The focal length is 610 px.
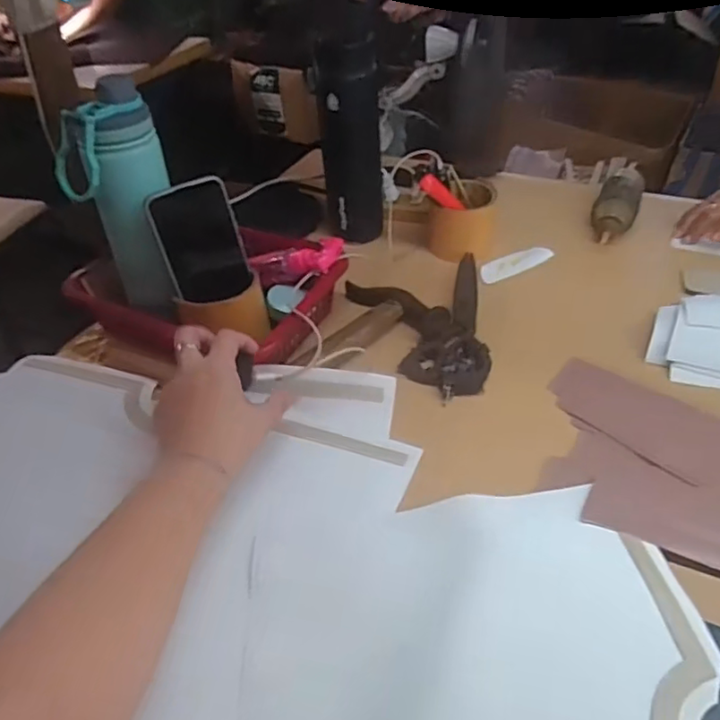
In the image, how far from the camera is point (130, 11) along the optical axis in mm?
1869

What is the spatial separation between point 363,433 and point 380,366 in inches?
3.47

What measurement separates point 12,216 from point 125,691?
147.1 cm

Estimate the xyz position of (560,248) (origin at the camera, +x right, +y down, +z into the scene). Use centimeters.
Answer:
(24.7, -13.8, 74.9)

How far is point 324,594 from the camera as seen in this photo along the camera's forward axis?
44.3cm

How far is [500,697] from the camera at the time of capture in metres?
0.381

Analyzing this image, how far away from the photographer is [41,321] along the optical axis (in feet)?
5.843

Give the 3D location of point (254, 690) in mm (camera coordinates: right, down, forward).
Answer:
(-68, 214, 394)

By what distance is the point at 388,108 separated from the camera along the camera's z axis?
3.457ft

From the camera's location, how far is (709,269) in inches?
27.63

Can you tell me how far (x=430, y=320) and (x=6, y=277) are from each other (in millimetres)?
1504

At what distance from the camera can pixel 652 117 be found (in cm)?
213.1

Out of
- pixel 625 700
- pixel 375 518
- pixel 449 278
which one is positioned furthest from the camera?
pixel 449 278

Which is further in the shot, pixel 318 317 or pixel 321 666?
pixel 318 317

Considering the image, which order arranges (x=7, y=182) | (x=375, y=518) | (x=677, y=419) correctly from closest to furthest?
1. (x=375, y=518)
2. (x=677, y=419)
3. (x=7, y=182)

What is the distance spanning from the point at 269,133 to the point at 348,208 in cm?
136.1

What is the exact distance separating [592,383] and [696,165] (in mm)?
1413

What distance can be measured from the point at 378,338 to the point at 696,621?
362 mm

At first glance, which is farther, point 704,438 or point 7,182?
point 7,182

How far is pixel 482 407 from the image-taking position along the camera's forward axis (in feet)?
1.874

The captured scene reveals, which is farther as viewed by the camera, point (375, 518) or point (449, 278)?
point (449, 278)

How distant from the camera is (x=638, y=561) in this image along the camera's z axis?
0.431 metres

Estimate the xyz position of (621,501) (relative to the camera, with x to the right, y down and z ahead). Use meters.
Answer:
(0.204, 0.111, 0.473)
